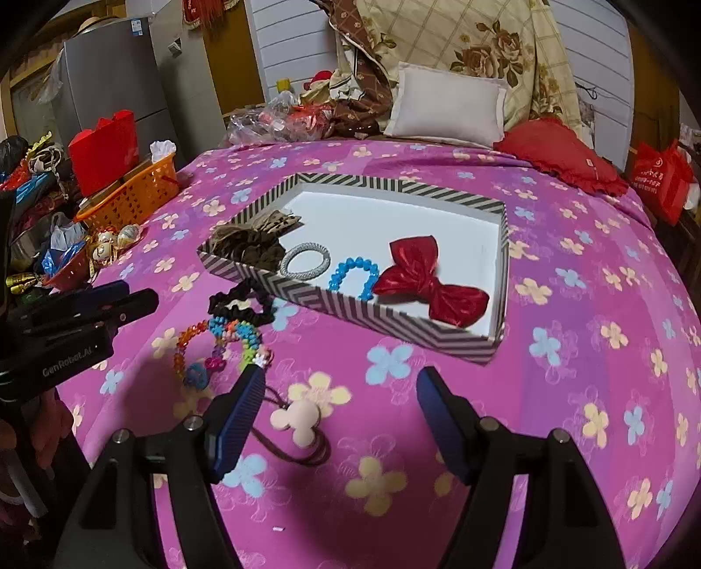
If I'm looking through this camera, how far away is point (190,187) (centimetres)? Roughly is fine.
60
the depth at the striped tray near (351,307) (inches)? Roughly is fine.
8
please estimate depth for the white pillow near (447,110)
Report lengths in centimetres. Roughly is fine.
66
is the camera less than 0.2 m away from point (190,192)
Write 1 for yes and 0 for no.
0
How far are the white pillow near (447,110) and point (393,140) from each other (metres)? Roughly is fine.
0.22
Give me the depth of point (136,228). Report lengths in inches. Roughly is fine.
17
